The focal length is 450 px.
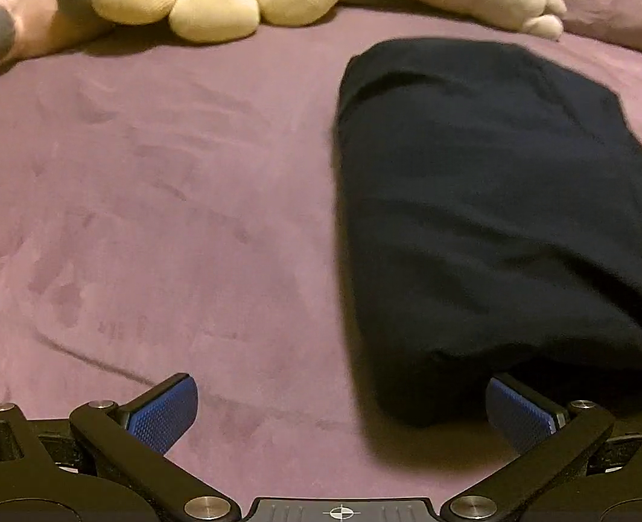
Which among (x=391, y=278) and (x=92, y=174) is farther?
(x=92, y=174)

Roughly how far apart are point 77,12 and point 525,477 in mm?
823

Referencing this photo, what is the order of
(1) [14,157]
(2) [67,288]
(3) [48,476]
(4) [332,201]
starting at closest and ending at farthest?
(3) [48,476] < (2) [67,288] < (4) [332,201] < (1) [14,157]

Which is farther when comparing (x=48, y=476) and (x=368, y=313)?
(x=368, y=313)

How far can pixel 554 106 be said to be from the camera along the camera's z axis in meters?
0.300

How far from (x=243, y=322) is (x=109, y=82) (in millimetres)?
455

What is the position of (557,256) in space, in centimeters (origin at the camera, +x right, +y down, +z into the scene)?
(12.1, -0.3, 21.0)

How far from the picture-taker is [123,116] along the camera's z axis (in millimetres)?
494

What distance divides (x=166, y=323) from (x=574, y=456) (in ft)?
0.944

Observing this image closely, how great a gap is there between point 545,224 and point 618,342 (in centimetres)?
7.5

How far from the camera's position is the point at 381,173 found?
309 mm

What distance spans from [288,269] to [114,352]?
0.144m

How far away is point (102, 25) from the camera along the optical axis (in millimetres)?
642

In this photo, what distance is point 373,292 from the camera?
25.8 cm

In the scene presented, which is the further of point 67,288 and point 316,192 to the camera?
point 316,192

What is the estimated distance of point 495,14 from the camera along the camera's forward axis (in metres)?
0.696

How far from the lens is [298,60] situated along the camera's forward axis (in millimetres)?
587

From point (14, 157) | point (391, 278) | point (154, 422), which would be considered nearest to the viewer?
point (154, 422)

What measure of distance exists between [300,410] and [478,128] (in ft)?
0.712

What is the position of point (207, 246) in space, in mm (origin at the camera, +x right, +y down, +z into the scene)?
(-91, -12, 358)

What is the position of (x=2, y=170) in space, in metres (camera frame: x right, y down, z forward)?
(-0.381, -0.109, 0.434)

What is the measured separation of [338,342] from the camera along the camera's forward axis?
0.299m

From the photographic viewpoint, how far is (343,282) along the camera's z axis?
1.091 feet
